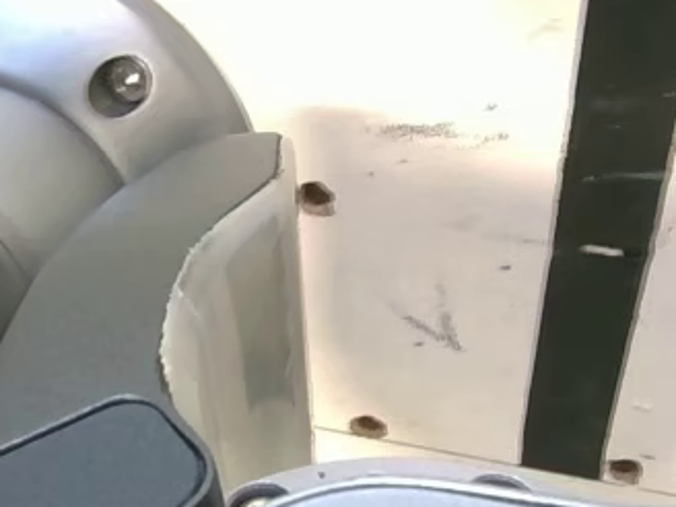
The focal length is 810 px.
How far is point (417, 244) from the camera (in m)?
0.19
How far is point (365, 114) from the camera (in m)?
0.17
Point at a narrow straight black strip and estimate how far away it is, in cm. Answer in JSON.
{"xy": [627, 157], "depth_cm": 16.1}
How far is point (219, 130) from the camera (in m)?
0.17
